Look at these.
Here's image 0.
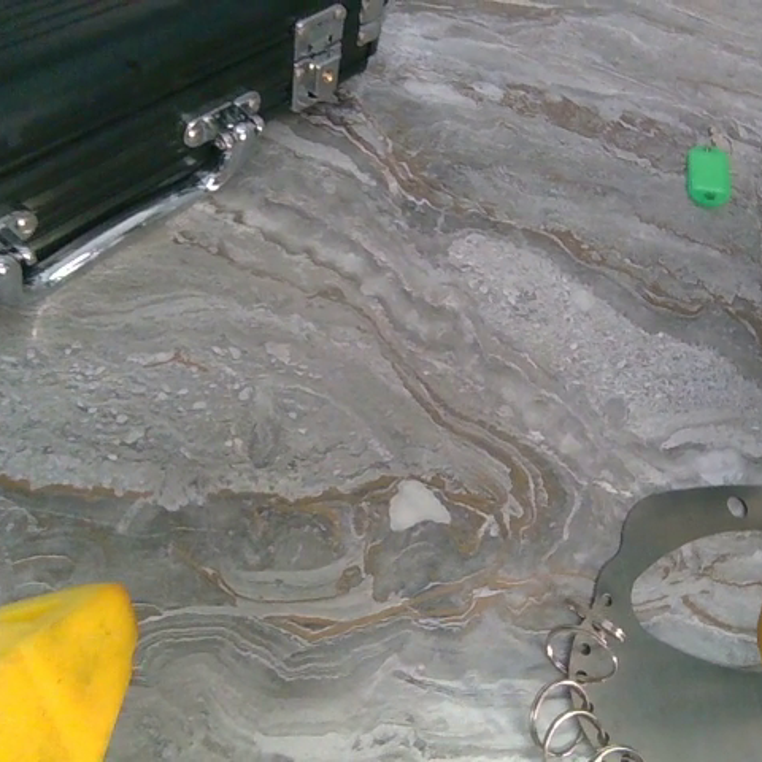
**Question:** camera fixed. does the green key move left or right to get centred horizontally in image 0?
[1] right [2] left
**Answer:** 2

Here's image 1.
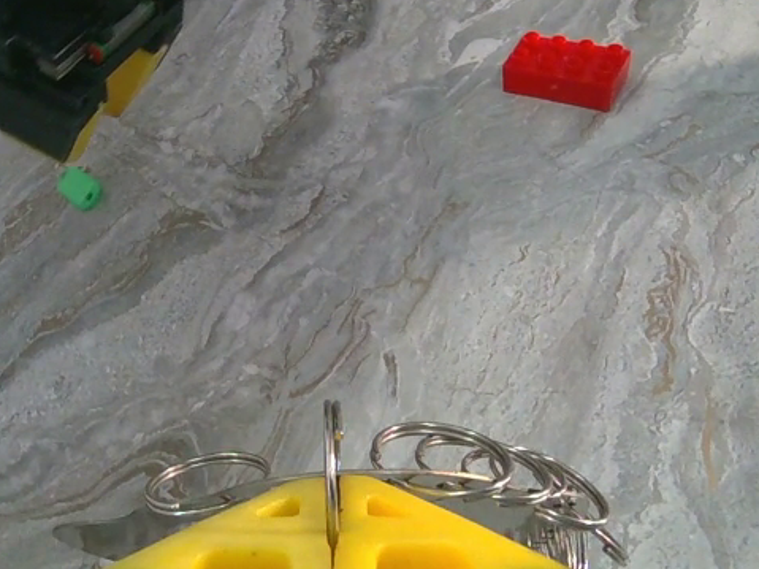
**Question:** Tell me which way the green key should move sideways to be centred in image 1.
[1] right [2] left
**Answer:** 1

